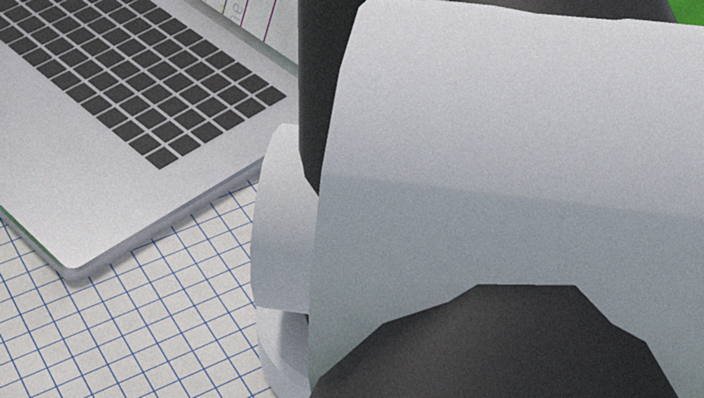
What is the depth value of the laptop located at (134, 115)? A rough figure will do. Answer in a sentence.
From the viewpoint of this photo, the laptop located at (134, 115) is 82 centimeters away.

What depth does the camera see pixel (480, 3) at? A rough figure will do. Answer in a sentence.
Pixel (480, 3) sits 27 centimeters from the camera.

From the camera's point of view, is pixel (301, 248) more than 130 centimeters away? Return a boolean.
False

Of pixel (213, 200) and pixel (587, 275), which lies nearer to the camera? Answer in a sentence.
For pixel (213, 200) versus pixel (587, 275), closer to the camera is pixel (587, 275).

Find the distance between pixel (422, 264) and the laptop located at (134, 115). A rough figure will do. Answer in a sentence.
Measured point to point, pixel (422, 264) and the laptop located at (134, 115) are 62 centimeters apart.

Pixel (422, 264) is how far from the camera? A rough figure will do. Answer in a sentence.
The range from the camera to pixel (422, 264) is 23 centimeters.

Depth to pixel (462, 390), please. A rough figure will do. Answer in a sentence.
The z-distance from the camera to pixel (462, 390) is 21 centimeters.

